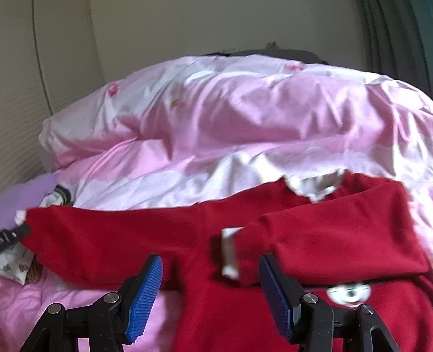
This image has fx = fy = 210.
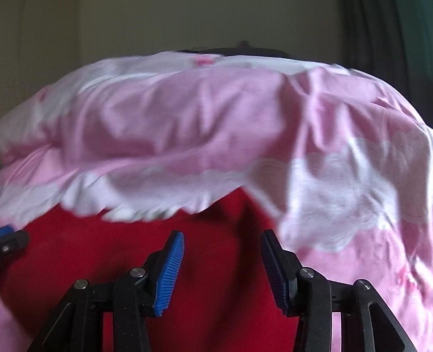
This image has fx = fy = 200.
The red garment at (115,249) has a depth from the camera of 6.9 inches.
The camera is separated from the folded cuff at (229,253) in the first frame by 8.5 inches.
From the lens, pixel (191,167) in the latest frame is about 10.3 inches away.
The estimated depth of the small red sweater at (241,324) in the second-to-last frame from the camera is 6.0 inches.
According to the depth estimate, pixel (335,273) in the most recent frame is 6.3 inches from the camera.
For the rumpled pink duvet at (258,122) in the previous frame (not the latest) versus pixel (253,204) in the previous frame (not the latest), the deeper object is the rumpled pink duvet at (258,122) in the previous frame (not the latest).
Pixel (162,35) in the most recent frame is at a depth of 64.3 inches.
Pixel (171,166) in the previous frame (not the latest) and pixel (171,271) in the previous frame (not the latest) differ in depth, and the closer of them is pixel (171,271) in the previous frame (not the latest).
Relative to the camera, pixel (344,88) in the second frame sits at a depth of 11.0 inches.
